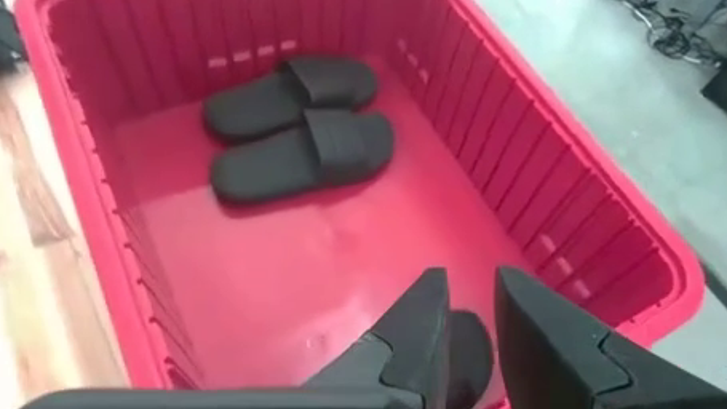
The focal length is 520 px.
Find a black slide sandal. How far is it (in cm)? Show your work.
Position in the image: (256, 109)
Edges: (203, 119), (369, 70)
Span in the image = √((369 − 203)² + (119 − 70)²) = 173 px
Physical span ≈ 23.4 cm
Depth = focal length × physical span / span in the image = 520 × 23.4 / 173 = 70.3 cm
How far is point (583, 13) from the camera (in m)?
2.896
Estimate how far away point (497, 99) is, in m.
0.600
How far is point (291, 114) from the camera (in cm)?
68.5
